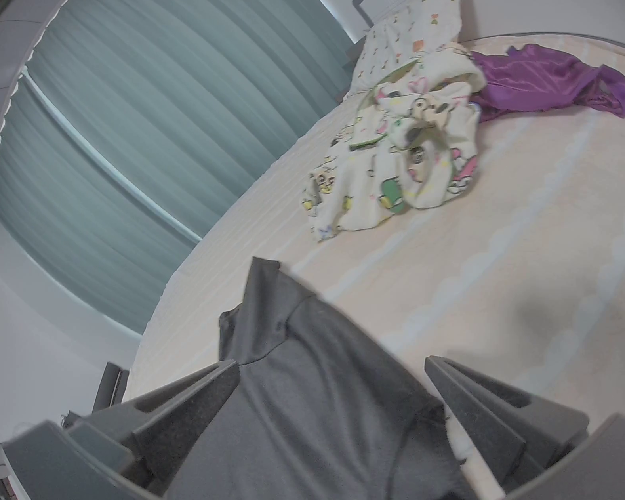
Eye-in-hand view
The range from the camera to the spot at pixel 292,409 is 13.9 centimeters.
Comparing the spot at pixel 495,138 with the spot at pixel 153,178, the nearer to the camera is the spot at pixel 495,138.
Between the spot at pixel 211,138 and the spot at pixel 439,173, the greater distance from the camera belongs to the spot at pixel 211,138.
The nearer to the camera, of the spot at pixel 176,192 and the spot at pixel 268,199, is the spot at pixel 268,199.
